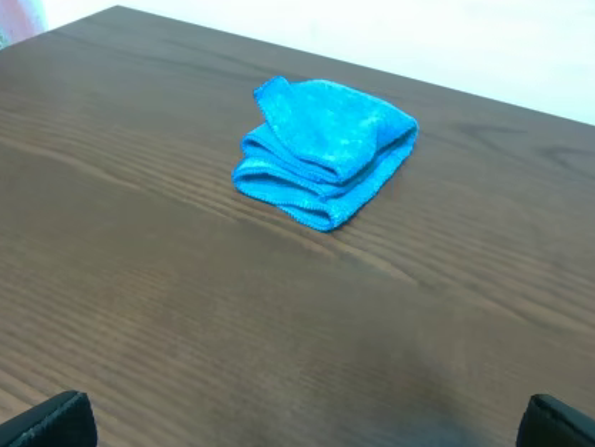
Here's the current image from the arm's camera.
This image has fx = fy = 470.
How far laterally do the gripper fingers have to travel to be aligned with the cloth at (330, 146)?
Right 0.9 inches

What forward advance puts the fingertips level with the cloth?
11.9 inches

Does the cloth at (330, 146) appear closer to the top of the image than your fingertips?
Yes

